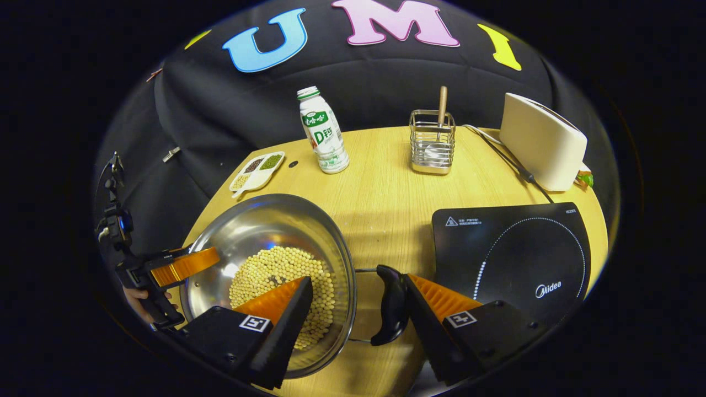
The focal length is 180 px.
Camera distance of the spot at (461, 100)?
Roughly 448 millimeters.
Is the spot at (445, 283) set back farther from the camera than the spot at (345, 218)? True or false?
False.
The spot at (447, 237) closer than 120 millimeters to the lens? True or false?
False.
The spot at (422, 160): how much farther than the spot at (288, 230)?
Roughly 63 millimeters.
